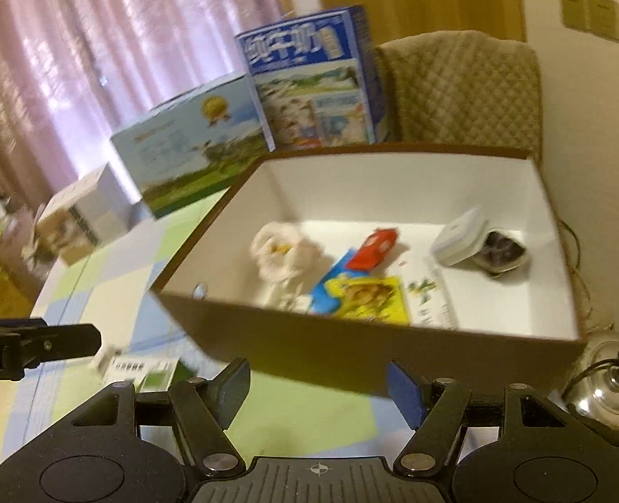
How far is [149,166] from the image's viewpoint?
1.879 feet

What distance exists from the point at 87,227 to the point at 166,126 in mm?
274

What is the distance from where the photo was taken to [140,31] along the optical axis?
3.650 feet

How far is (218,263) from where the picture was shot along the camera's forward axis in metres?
0.371

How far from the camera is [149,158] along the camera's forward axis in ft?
1.851

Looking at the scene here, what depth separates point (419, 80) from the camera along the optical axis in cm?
61.5

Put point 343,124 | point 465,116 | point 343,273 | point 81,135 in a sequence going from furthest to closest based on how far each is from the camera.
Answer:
point 81,135 > point 465,116 > point 343,124 > point 343,273

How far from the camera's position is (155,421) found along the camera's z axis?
0.079 meters

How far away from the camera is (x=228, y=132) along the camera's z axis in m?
0.584

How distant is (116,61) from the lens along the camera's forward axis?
1157 millimetres

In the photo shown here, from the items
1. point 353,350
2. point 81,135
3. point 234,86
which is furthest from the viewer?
point 81,135

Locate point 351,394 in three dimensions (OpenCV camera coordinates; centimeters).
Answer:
(3.8, 13.0, 28.6)

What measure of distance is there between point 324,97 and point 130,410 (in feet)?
1.952

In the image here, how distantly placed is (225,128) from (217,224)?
293mm

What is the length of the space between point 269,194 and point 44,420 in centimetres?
48.3

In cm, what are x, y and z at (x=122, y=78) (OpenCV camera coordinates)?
(-84.6, -81.1, 122.0)

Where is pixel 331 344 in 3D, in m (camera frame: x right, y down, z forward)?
(0.016, 0.065, 0.230)

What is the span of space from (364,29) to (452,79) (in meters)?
0.241

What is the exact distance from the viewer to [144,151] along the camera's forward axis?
553 mm

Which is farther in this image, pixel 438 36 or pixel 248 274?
pixel 438 36

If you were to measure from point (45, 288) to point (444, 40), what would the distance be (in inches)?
40.69

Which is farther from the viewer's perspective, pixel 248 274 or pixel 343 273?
pixel 248 274
